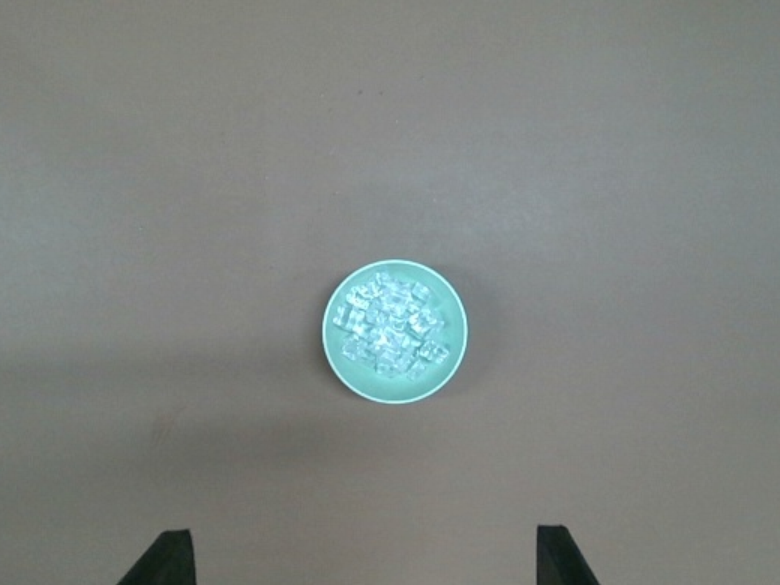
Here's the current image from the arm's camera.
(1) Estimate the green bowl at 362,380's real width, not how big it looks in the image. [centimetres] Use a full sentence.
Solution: The green bowl at 362,380 has a width of 13.6 cm.
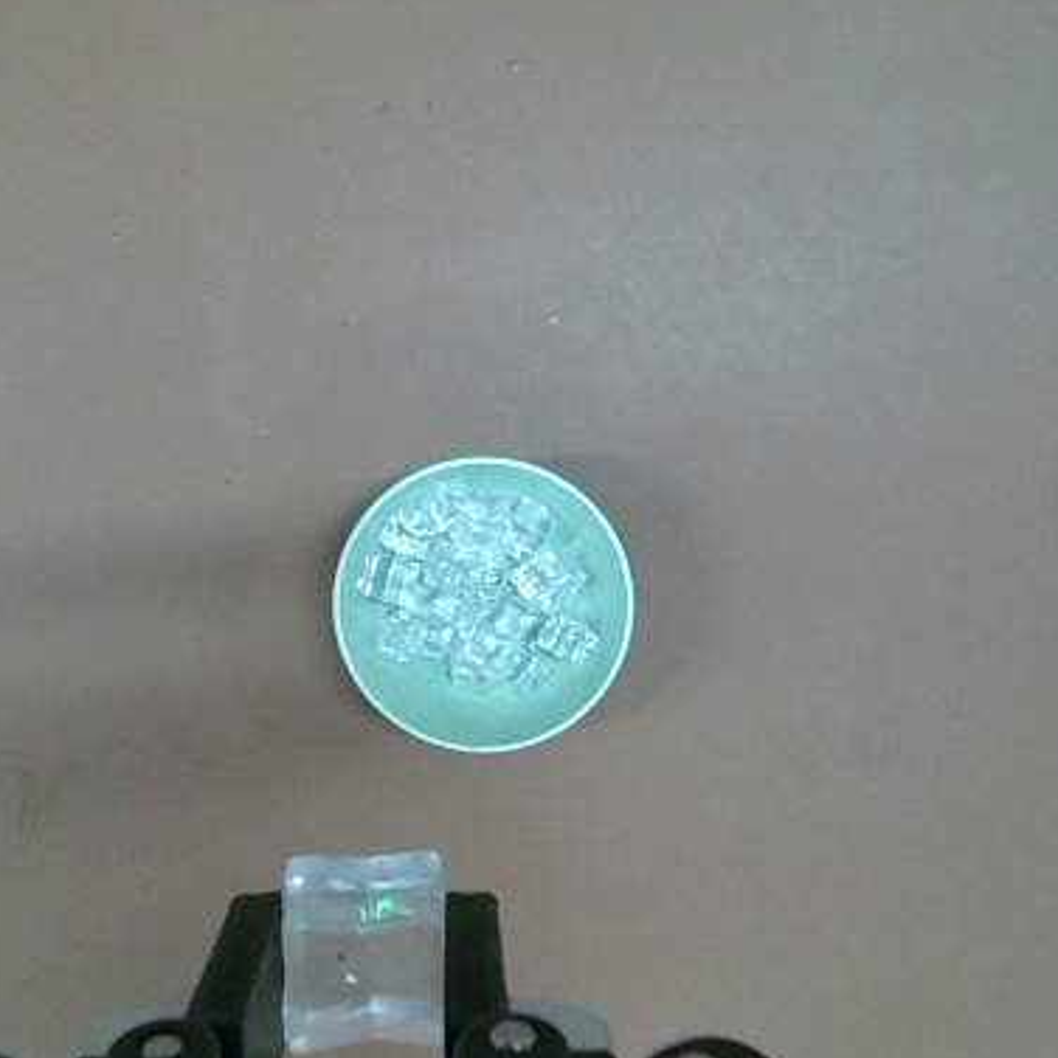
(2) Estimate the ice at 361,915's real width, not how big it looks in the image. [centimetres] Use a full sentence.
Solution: The ice at 361,915 has a width of 2.1 cm.
